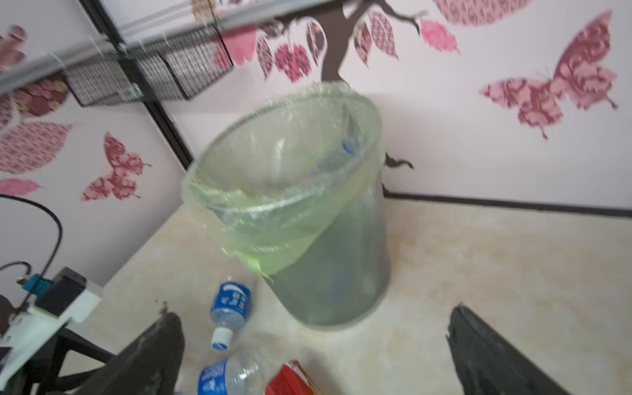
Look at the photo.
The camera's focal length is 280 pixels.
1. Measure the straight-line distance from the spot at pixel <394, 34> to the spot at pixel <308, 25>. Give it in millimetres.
164
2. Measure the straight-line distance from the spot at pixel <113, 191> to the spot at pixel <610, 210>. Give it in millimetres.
1086
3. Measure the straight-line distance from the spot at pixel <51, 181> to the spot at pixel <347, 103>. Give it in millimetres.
693
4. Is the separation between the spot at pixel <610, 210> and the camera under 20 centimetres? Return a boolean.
false
